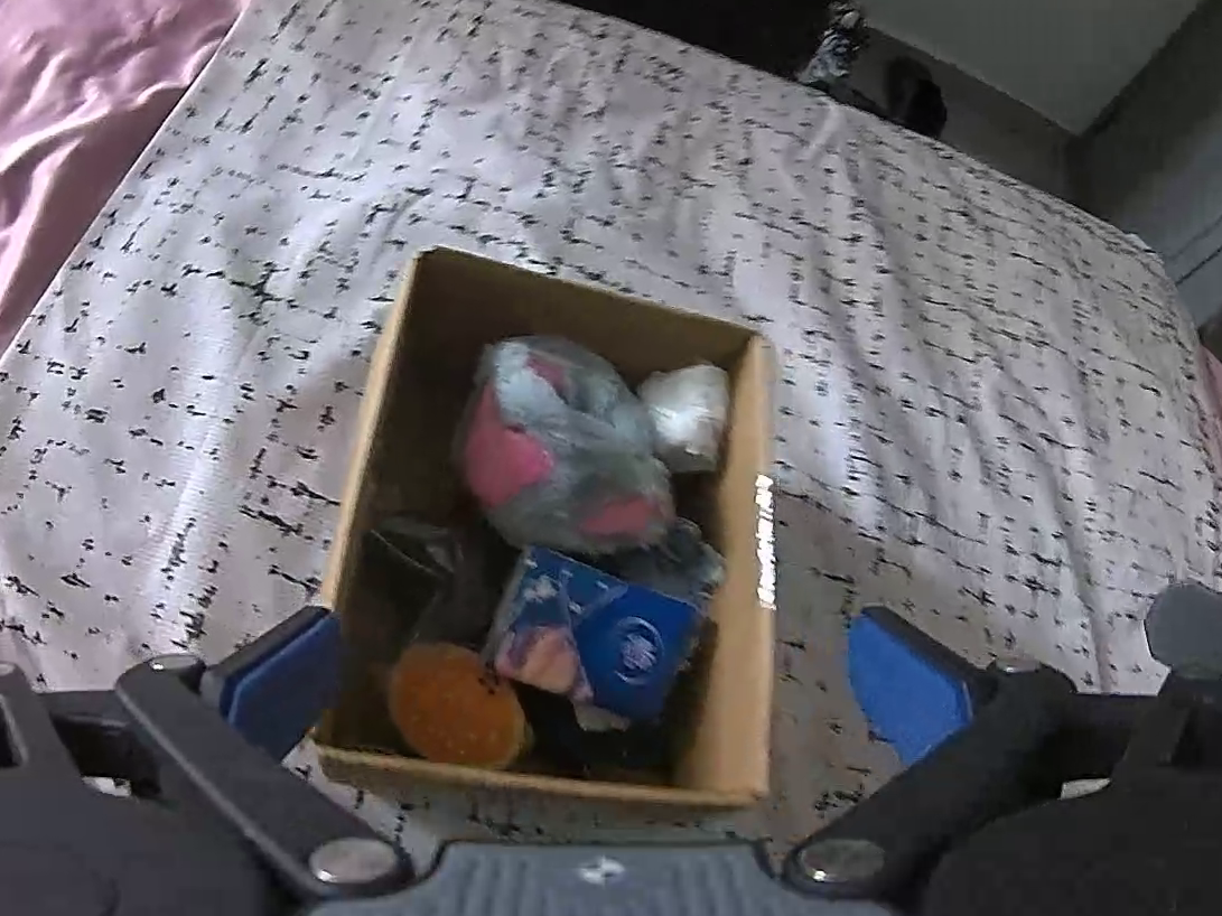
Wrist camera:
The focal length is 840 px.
- gripper opening for the blue packet (cm): 5
- dist the cardboard box @ (456, 304) to the blue packet @ (594, 637) (cm): 15
- length estimate for the blue packet (cm): 7
- deeper of the white bedspread @ (998, 445) and the blue packet: white bedspread
